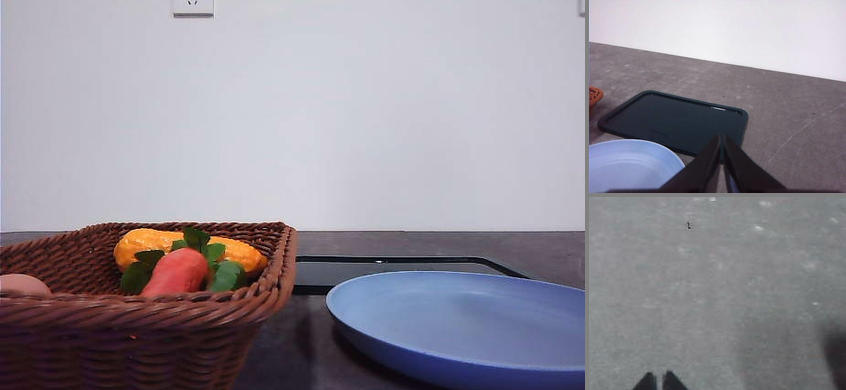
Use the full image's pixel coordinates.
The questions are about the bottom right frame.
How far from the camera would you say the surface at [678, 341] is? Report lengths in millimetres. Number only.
326
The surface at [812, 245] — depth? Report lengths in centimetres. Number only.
49.1
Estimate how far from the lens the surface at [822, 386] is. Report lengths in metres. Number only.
0.313
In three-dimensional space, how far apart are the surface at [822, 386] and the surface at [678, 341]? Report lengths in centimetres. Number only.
10.3
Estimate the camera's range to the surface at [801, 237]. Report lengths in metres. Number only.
0.503
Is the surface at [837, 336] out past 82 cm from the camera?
no
